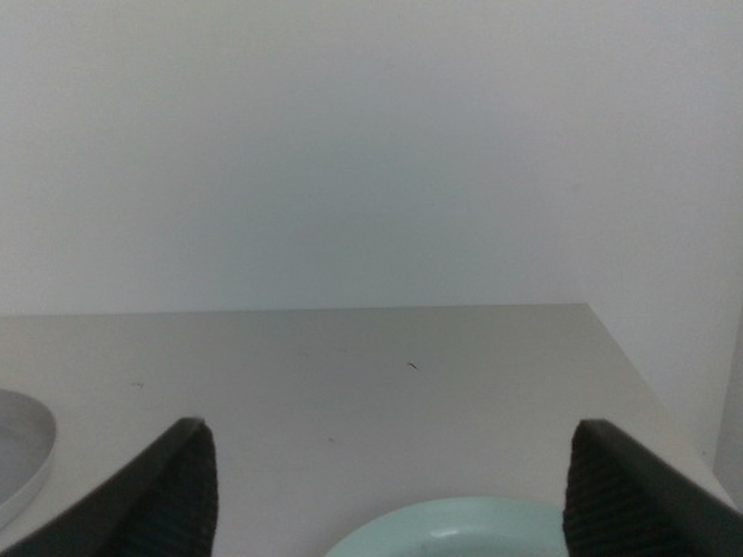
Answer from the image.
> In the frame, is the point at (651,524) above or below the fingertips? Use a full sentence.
In the frame, the point at (651,524) is below the fingertips.
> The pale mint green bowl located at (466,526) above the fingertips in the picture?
No.
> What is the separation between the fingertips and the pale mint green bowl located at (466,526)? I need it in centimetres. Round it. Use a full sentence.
Measured at the fingertips, my distance to the pale mint green bowl is 27 centimetres.
